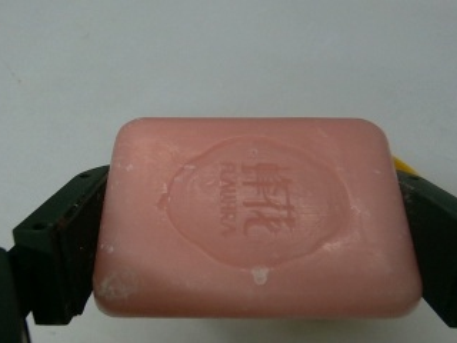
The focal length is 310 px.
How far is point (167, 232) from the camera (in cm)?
7.5
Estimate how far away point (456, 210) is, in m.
0.071
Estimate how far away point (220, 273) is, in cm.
7.1
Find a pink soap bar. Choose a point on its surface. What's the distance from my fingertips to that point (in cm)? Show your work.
Where the fingertips would meet: pixel (242, 195), depth ≈ 11.2 cm
Pink soap bar: pixel (252, 215), depth ≈ 7.6 cm
Forward = object depth - fingertip depth = 7.6 - 11.2 = -3.6 cm
Right of the fingertips ≈ -0.1 cm
Down from the fingertips ≈ 0.2 cm
Total distance = √(forward² + right² + down²) = √((-3.6)² + (-0.1)² + 0.2²) = 3.6 cm
